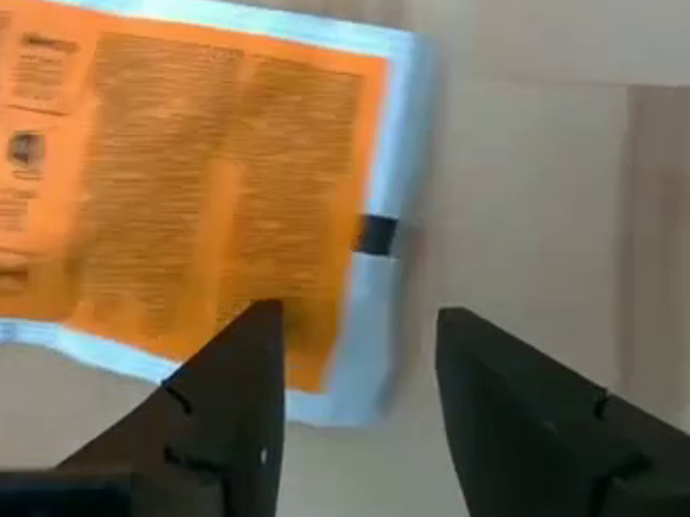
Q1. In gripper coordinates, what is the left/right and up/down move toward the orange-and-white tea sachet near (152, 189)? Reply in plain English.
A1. To line the gripper up with the orange-and-white tea sachet near (152, 189) in its own frame, it should move 36 millimetres left and 20 millimetres up.

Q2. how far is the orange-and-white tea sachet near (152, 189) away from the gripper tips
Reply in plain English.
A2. The orange-and-white tea sachet near (152, 189) sits 43 millimetres from the gripper's fingertips.

